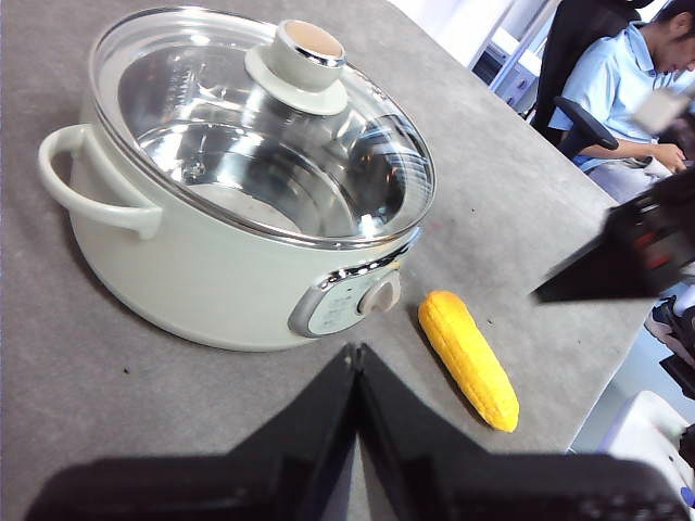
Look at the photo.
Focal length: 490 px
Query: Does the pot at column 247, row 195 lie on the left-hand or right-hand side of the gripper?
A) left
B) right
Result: A
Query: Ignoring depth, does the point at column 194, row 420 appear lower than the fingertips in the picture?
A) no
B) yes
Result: B
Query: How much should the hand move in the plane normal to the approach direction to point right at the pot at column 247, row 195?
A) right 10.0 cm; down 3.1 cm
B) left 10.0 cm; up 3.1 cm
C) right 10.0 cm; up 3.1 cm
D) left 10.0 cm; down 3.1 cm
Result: D
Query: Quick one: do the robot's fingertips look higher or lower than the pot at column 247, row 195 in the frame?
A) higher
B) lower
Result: B
